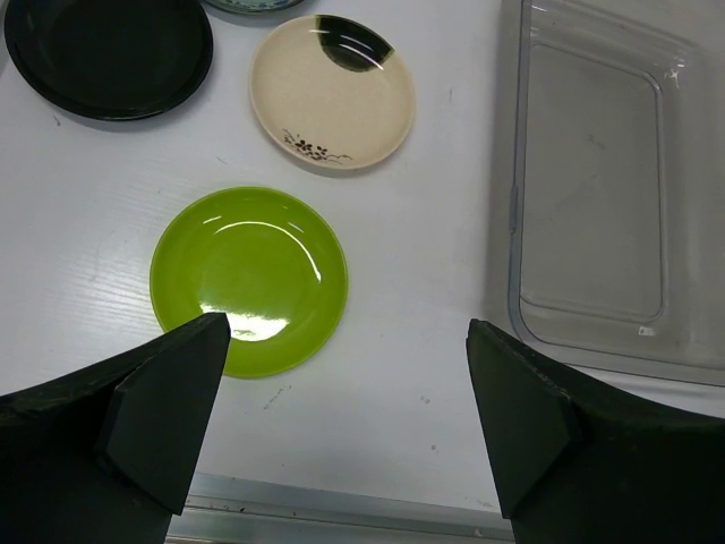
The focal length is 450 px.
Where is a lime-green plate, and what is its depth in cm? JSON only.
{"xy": [250, 254], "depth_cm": 36.3}
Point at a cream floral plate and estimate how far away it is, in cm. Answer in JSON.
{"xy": [331, 87], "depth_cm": 40.7}
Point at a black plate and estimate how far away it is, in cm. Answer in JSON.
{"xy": [107, 59], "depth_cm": 35.9}
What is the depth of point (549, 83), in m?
0.477
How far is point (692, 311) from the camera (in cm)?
47.3
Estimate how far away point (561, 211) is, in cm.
45.1
